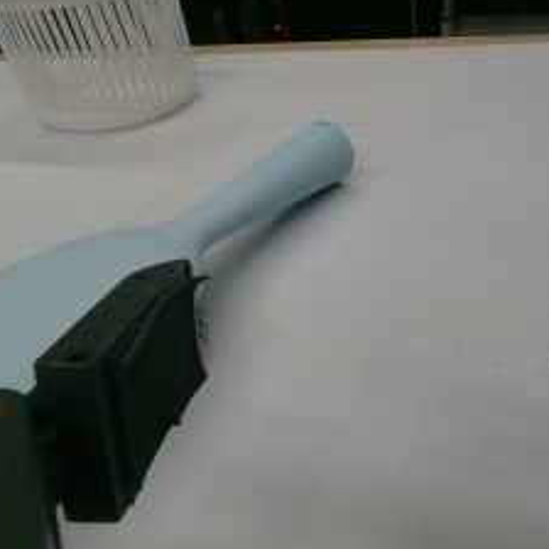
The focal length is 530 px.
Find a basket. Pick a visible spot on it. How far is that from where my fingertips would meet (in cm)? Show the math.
Where the fingertips would meet: pixel (381, 320), depth ≈ 11.2 cm
Basket: pixel (94, 40), depth ≈ 32.3 cm
Ahead = object depth - fingertip depth = 32.3 - 11.2 = 21.1 cm
Right of the fingertips ≈ -15.8 cm
Down from the fingertips ≈ -15.5 cm
Total distance = √(ahead² + right² + down²) = √(21.1² + (-15.8)² + (-15.5)²) = 30.6 cm
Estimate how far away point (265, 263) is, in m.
0.226
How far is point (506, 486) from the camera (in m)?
0.138
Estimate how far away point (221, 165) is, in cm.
30.3
